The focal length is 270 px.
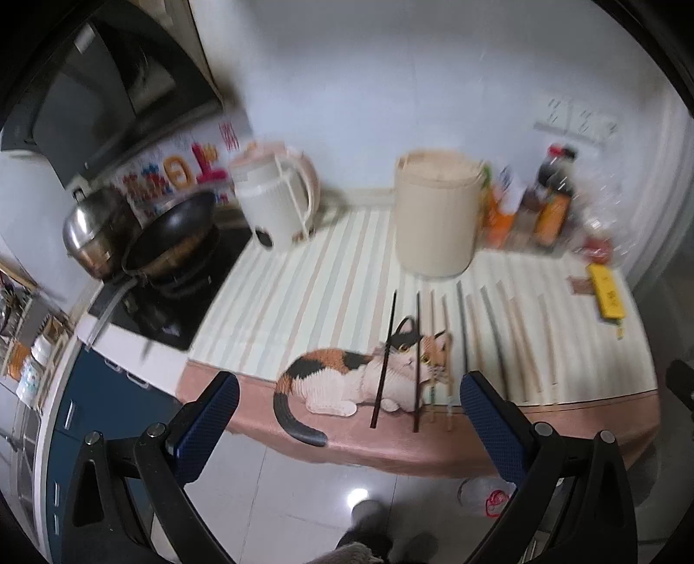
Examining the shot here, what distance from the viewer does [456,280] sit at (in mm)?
423

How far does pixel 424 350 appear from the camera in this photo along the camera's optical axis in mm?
357

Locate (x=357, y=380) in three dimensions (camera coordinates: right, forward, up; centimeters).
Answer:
(1.2, 34.5, -11.6)

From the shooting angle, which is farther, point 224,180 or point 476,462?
point 224,180

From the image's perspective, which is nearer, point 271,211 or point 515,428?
point 515,428

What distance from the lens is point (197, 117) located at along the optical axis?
37.9 centimetres

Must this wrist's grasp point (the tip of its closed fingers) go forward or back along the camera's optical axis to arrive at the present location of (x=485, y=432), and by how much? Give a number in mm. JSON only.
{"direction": "back", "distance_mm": 49}

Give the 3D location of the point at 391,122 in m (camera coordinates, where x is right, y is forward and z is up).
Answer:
(0.082, 0.426, 0.329)

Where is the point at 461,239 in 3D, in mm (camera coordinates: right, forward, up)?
(166, 357, 81)

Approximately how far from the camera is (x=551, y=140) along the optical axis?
1.124ft

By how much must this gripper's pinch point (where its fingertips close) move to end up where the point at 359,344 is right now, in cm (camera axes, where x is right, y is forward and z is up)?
(1.7, 25.1, -3.9)

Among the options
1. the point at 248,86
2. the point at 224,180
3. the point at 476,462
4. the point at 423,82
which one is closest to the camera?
the point at 476,462

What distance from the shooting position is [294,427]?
1.025ft

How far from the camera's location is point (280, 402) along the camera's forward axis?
0.338 m

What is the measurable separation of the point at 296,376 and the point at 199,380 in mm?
178

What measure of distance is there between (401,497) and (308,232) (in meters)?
0.921

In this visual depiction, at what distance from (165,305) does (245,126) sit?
44.0 centimetres

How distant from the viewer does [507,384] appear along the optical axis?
0.298 m

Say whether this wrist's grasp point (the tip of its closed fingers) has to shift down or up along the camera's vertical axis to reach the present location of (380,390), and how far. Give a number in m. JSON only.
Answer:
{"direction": "down", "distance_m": 0.091}

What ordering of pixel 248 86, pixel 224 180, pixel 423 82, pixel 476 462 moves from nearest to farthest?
pixel 476 462
pixel 423 82
pixel 248 86
pixel 224 180

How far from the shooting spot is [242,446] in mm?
941

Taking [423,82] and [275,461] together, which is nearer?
[423,82]

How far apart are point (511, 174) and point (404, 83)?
250 millimetres

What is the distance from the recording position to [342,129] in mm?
457

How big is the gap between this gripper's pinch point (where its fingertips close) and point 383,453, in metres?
0.219

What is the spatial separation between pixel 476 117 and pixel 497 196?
16.1cm

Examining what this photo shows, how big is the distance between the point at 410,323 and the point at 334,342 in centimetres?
11.7
